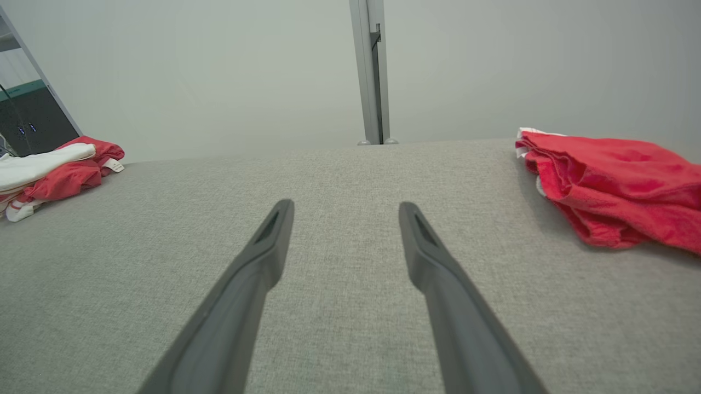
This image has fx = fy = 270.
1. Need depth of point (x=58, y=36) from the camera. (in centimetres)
69.5 centimetres
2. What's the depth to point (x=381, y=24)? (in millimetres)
551 millimetres
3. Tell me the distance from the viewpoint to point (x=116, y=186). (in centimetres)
40.6 centimetres
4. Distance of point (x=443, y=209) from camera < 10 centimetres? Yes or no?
no
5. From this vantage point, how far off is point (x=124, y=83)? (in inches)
29.3 inches
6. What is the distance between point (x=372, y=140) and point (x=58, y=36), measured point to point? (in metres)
0.933 metres
